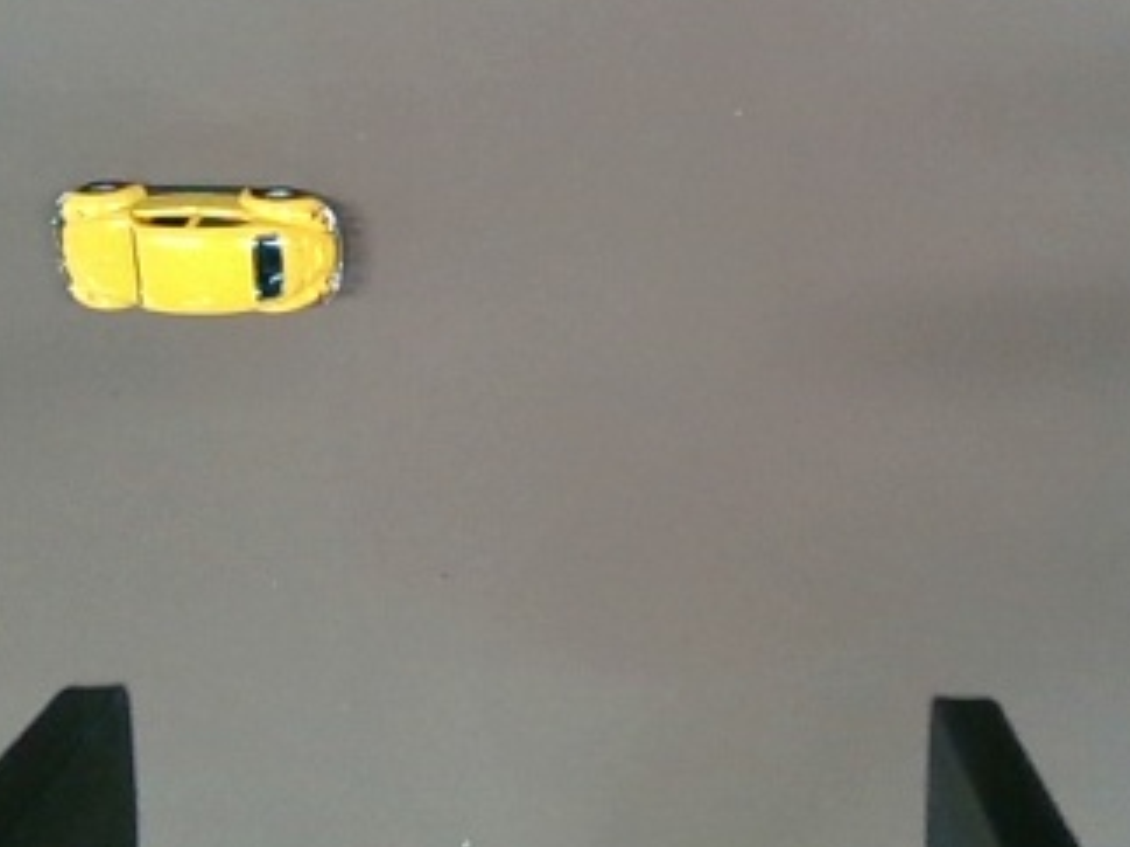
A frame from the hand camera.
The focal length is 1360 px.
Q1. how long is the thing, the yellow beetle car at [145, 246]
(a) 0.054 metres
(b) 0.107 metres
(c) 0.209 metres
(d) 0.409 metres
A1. (b) 0.107 metres

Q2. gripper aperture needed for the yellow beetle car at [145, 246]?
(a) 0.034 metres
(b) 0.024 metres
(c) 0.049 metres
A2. (c) 0.049 metres

